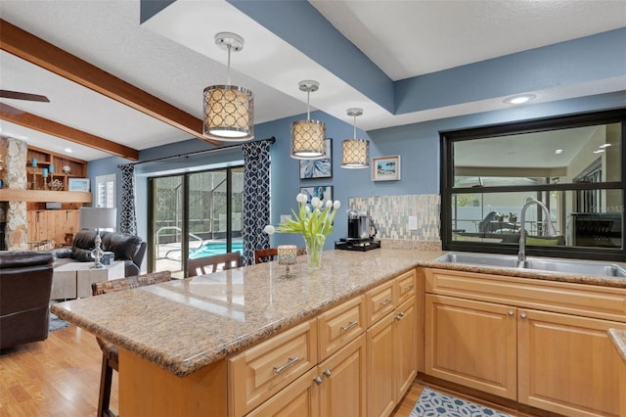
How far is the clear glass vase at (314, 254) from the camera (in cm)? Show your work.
Edges: (314, 235), (319, 268)
Actual size ≈ 20.5 cm
Apparent size = √((319 - 314)² + (268 - 235)²) = 33 px
Focal length ≈ 320 px
Distance = focal length · actual size / apparent size = 320 · 20.5 / 33 = 198.8 cm
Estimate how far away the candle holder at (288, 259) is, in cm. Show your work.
Edges: (287, 244), (287, 278)
Actual size ≈ 18.3 cm
Apparent size = 278 - 244 = 34 px
Distance = focal length · actual size / apparent size = 320 · 18.3 / 34 = 172.2 cm
